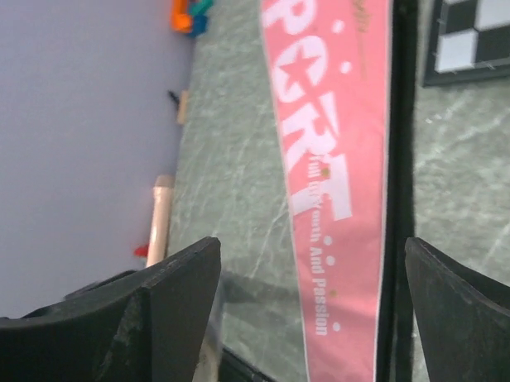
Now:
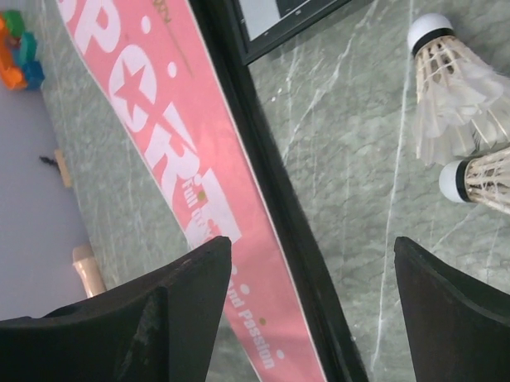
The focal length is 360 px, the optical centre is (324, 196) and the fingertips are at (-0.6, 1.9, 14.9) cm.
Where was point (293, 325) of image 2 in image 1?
[363, 305]
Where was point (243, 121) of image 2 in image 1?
[394, 128]
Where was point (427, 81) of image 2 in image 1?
out of view
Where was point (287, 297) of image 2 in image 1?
[369, 279]
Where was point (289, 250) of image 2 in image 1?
[389, 242]
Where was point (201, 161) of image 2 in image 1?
[338, 145]
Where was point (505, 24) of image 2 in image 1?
out of view
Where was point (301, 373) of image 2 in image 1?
[351, 348]
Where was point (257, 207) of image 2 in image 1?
[375, 198]
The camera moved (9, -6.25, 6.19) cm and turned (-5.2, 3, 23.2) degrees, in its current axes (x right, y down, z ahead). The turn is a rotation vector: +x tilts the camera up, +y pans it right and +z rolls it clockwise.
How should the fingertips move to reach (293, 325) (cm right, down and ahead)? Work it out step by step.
Match in image 1: (363, 305)
Lens distortion: small
Without the rotation = (363, 305) rotated by (5.2, -3, -23.2) degrees = (376, 251)
Disparity in x = 376 - 293 = 83 px
Pixels from centre = 376 - 324 = 52 px
Depth = (focal length × move right - pixels from centre × move ahead) / disparity = (360 × 9 - 52 × 6.19) / 83 = (3240 - 321.88) / 83 = 2918.12 / 83 = 35.2 cm
Right of the camera = (x - centre x) × depth / focal length = (293 - 324) × 35.2 / 360 = -3.0 cm
Down from the camera = (y - centre y) × depth / focal length = (325 - 196) × 35.2 / 360 = 12.6 cm
Offset = (right, down, depth) - fingertips = (-3.0, 12.6, 35.2) - (-0.6, 1.9, 14.9) = (-2.4, 10.7, 20.3) cm
Would the fingertips close on that exact spot? no
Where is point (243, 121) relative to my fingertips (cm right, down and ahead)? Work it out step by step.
Match in image 1: (394, 128)
Lens distortion: small
Without the rotation = (394, 128) rotated by (5.2, -3, -23.2) degrees = (337, 76)
Disparity in x = 337 - 243 = 94 px
Pixels from centre = 337 - 324 = 13 px
Depth = (focal length × move right - pixels from centre × move ahead) / disparity = (360 × 9 - 13 × 6.19) / 94 = (3240 - 80.47) / 94 = 3159.53 / 94 = 33.6 cm
Right of the camera = (x - centre x) × depth / focal length = (243 - 324) × 33.6 / 360 = -7.6 cm
Down from the camera = (y - centre y) × depth / focal length = (121 - 196) × 33.6 / 360 = -7.0 cm
Offset = (right, down, depth) - fingertips = (-7.6, -7.0, 33.6) - (-0.6, 1.9, 14.9) = (-7.0, -8.9, 18.7) cm
Would the fingertips close on that exact spot? no
